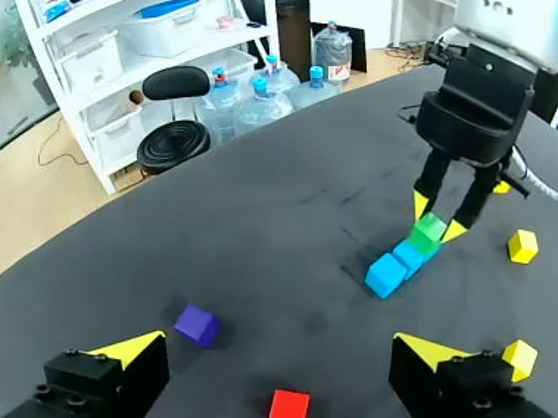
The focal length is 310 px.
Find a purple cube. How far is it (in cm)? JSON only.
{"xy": [198, 326], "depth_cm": 27.8}
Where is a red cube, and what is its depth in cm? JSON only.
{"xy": [289, 408], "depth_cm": 22.6}
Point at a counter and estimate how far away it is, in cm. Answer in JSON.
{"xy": [236, 234], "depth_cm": 37.7}
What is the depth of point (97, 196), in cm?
151.9
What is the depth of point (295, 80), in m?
1.412
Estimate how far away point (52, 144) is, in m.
1.948
